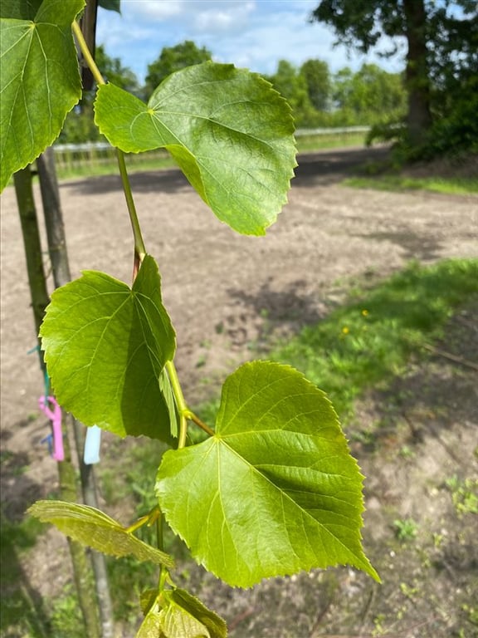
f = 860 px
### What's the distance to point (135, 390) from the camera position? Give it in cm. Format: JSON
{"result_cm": 33.0}

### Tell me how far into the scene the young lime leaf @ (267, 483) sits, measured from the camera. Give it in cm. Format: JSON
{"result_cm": 31.9}

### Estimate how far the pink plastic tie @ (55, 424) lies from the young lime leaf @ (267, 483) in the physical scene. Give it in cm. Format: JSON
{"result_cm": 31.6}

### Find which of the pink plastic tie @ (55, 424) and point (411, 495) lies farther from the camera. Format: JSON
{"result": "point (411, 495)"}

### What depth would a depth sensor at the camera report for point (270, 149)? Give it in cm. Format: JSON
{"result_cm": 33.0}

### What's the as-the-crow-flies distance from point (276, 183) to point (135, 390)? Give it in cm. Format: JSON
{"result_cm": 9.6}

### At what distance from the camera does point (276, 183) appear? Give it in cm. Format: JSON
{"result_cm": 32.9}

